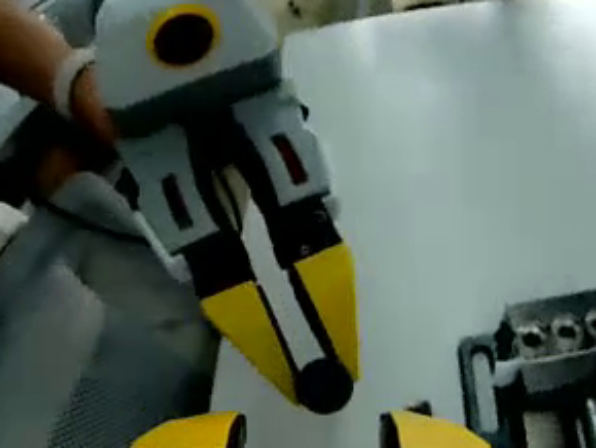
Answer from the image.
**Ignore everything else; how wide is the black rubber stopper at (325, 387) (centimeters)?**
roughly 1.8 centimetres

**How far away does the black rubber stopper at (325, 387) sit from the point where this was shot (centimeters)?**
roughly 13.3 centimetres

